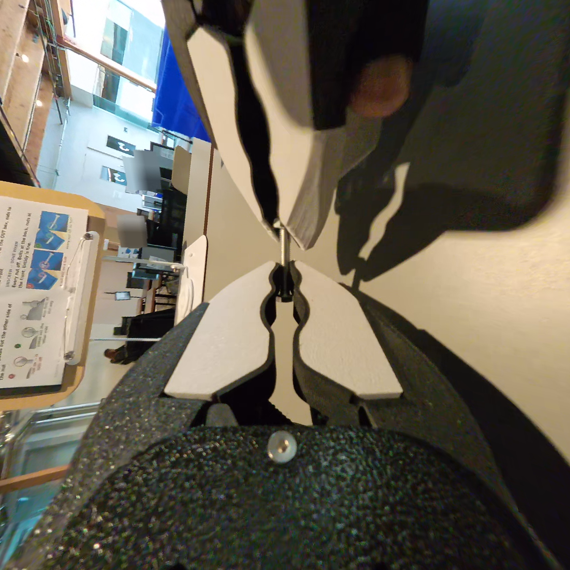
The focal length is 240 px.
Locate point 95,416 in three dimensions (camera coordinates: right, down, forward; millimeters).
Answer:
(-46, 32, 58)

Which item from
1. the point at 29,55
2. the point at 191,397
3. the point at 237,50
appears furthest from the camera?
the point at 29,55

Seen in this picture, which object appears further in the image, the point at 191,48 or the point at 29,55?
the point at 29,55

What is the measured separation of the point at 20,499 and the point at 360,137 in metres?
7.833

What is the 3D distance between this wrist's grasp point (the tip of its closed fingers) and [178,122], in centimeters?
31.6

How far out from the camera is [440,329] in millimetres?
107

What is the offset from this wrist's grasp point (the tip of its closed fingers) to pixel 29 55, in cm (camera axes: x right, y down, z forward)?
(-501.9, -449.0, 455.4)

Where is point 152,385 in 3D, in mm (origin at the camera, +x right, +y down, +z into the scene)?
(-36, 28, 65)

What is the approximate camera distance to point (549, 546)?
75 mm

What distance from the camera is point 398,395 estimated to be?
0.065 metres

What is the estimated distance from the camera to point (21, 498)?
4.522 metres

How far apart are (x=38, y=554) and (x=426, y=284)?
0.457 ft

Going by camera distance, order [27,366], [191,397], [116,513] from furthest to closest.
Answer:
1. [27,366]
2. [191,397]
3. [116,513]

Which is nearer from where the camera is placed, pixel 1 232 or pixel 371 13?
pixel 371 13

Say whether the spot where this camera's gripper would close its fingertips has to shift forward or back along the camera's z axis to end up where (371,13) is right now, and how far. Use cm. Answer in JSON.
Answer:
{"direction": "back", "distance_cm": 7.4}

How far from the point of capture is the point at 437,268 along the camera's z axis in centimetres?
11.2

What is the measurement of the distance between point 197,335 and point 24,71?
7.930 meters

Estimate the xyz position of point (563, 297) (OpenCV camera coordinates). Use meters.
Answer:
(0.092, 0.004, 0.079)

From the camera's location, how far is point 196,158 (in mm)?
545

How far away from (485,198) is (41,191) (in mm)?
570

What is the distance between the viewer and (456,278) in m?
0.105

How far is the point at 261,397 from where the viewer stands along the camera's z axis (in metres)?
0.073

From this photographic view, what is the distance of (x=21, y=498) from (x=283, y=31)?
7843mm

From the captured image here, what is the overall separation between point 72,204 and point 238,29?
0.459 metres

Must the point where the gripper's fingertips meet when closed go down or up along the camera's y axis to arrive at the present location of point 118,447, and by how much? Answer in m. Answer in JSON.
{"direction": "down", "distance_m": 0.046}

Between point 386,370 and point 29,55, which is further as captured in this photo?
point 29,55

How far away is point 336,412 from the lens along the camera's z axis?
6.1cm
